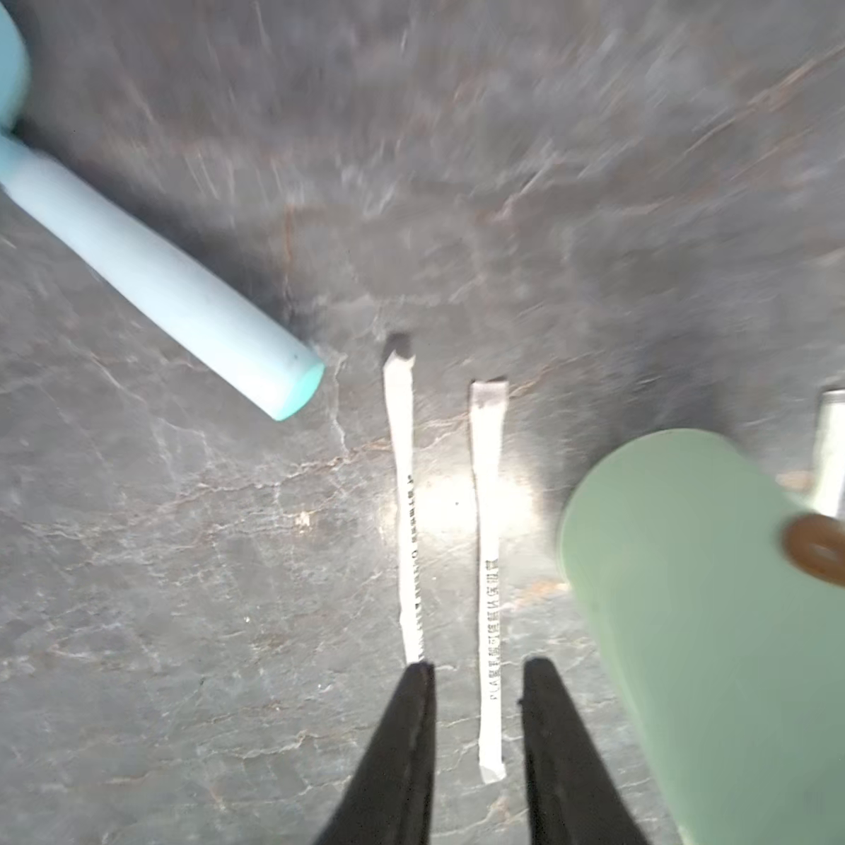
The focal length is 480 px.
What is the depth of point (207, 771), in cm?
26.4
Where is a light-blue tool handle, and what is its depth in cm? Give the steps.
Position in the image: (206, 316)
Edge pixels: (134, 304), (178, 249)
Size in the image = √((178 - 134)² + (304 - 249)²) = 70 px
Actual size ≈ 2.1 cm
Distance = focal length · actual size / size in the image = 480 · 2.1 / 70 = 14.4 cm
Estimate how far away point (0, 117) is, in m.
0.143
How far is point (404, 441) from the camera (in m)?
0.202
